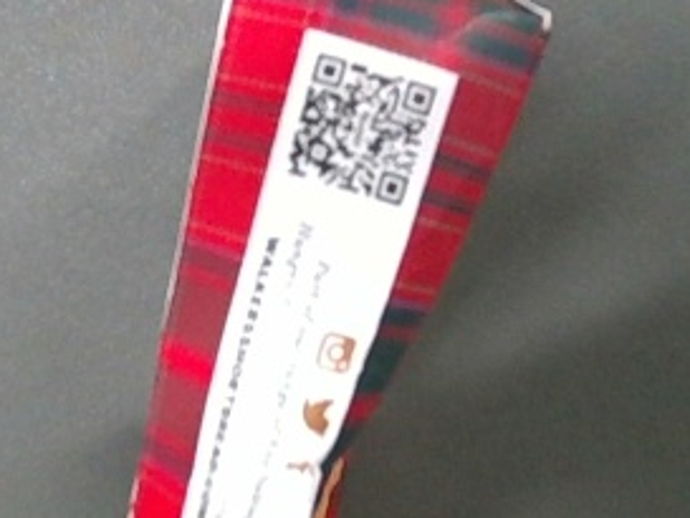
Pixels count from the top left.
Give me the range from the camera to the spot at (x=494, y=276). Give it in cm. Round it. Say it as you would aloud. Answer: twenty-three centimetres
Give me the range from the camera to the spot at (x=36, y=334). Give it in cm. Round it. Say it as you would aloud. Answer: twenty-three centimetres
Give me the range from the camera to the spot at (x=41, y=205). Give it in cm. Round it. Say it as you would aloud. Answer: twenty-two centimetres
